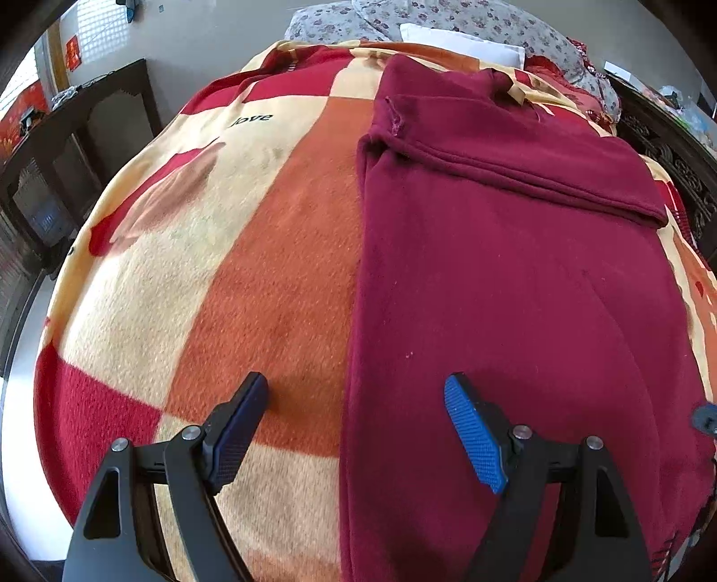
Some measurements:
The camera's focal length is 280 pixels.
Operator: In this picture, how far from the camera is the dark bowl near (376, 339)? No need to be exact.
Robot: The camera can't see the dark bowl from here.
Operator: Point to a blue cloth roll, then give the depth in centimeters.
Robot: I don't see any blue cloth roll in this image.
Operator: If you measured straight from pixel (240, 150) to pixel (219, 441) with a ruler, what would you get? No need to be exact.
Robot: 22 cm
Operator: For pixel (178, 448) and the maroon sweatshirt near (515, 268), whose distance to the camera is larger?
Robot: the maroon sweatshirt near (515, 268)
